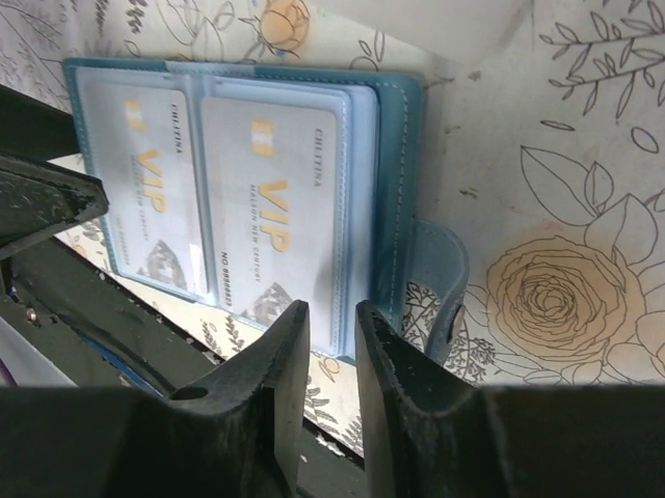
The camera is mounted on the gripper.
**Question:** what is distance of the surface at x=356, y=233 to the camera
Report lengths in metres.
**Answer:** around 0.141 metres

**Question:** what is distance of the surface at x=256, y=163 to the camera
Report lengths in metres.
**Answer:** around 0.151 metres

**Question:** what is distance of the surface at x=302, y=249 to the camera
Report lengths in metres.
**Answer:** around 0.155 metres

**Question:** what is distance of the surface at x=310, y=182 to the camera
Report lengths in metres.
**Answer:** around 0.143 metres

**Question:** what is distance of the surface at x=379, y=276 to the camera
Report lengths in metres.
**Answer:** around 0.146 metres

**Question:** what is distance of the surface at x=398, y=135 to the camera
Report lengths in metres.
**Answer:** around 0.126 metres

